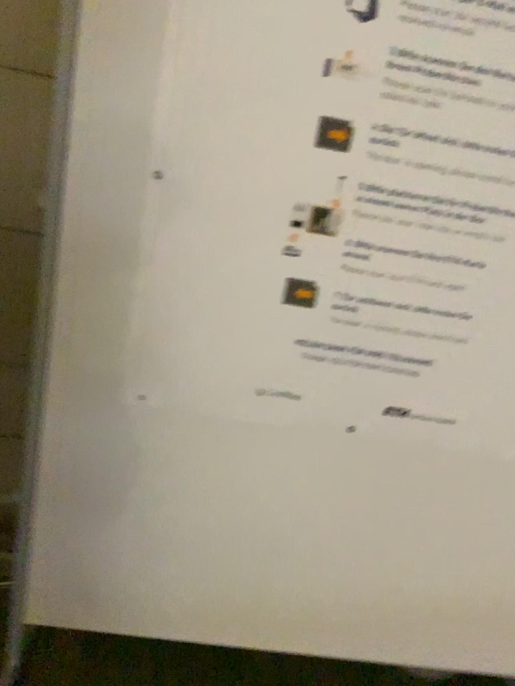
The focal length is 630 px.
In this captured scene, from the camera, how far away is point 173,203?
1.11 meters

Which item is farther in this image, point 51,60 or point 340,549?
point 51,60

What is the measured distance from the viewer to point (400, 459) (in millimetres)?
1282

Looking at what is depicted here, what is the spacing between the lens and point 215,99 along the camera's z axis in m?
1.06

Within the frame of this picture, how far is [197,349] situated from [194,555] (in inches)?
18.1

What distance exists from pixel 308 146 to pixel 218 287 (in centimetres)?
29

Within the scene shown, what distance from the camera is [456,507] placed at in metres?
1.33

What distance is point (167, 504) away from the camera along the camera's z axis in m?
1.30

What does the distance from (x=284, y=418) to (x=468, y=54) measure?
731 mm

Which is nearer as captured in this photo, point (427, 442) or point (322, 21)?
point (322, 21)

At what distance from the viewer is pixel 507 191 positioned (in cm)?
114

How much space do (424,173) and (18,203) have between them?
1079mm

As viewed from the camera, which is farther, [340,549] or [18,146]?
[18,146]

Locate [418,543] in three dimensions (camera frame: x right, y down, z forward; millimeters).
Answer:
(344, 429, 1349)

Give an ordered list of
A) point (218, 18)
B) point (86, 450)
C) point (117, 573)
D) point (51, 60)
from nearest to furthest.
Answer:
point (218, 18)
point (86, 450)
point (117, 573)
point (51, 60)

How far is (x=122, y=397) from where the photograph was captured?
48.3 inches

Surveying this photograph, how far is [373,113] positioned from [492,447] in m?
0.70

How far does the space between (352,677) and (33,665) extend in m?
0.77

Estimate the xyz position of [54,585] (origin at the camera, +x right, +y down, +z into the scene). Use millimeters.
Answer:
(-432, 515, 1353)

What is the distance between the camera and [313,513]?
132 centimetres

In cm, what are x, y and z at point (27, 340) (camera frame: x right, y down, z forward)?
(-63, -1, 174)

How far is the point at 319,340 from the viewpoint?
47.1 inches

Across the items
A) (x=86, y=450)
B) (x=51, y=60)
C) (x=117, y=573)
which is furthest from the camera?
(x=51, y=60)
